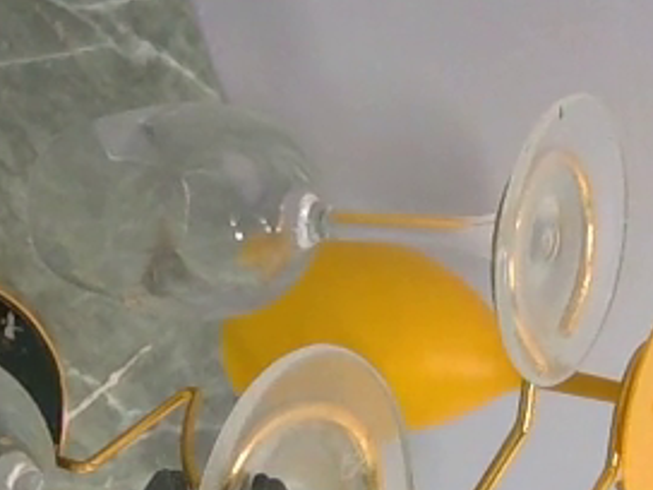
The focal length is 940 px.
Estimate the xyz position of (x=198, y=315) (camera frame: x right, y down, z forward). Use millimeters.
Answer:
(-42, 23, 306)

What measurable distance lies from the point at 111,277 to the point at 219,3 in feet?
0.862

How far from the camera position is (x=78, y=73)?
480 mm

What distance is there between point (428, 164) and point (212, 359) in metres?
0.179

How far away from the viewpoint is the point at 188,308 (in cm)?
30.0

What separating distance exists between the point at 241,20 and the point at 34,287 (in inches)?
7.22

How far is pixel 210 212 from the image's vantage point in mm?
282

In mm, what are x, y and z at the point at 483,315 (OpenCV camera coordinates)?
(56, 26, 346)

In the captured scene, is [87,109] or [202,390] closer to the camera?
[87,109]

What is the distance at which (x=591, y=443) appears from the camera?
1.806 feet

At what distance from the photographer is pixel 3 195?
1.476 feet

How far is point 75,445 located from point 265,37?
0.800 ft

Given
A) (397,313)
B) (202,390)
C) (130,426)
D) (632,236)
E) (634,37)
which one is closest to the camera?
(397,313)

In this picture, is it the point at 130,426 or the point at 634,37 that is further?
the point at 130,426

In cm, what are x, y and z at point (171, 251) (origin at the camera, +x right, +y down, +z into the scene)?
(-4.8, 0.2, 28.8)

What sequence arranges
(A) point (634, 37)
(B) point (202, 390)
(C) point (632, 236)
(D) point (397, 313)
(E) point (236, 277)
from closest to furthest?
(E) point (236, 277), (D) point (397, 313), (A) point (634, 37), (C) point (632, 236), (B) point (202, 390)

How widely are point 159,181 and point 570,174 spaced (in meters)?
0.121

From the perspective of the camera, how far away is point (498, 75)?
0.456m

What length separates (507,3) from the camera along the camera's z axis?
43.3 cm

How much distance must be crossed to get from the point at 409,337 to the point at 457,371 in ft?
0.069

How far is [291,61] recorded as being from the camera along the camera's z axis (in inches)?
20.56

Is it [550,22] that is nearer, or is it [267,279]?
[267,279]

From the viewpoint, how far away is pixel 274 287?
0.292m
